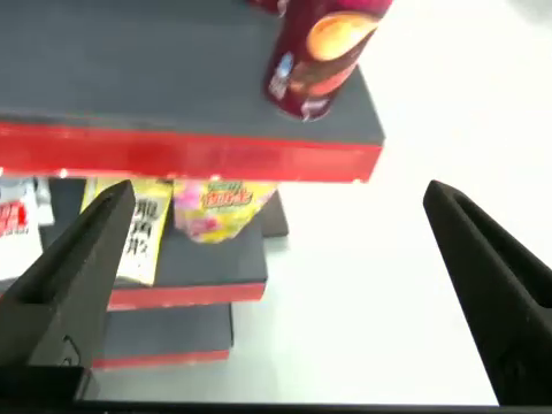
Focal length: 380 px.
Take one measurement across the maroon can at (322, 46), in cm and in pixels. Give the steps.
Actual span ≈ 6.0 cm
Opposite edges: (283, 25), (356, 65)
Span in the image = √((356 - 283)² + (65 - 25)²) = 83 px
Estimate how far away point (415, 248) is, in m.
1.35
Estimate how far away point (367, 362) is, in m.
1.15
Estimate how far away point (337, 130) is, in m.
0.32
